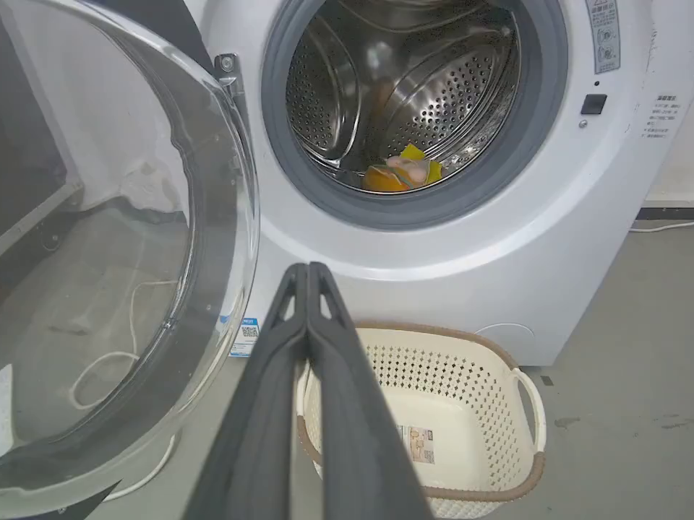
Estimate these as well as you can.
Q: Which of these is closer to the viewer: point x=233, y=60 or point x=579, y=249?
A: point x=233, y=60
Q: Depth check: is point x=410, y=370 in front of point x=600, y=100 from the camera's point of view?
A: Nope
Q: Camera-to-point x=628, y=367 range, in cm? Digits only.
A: 71.0
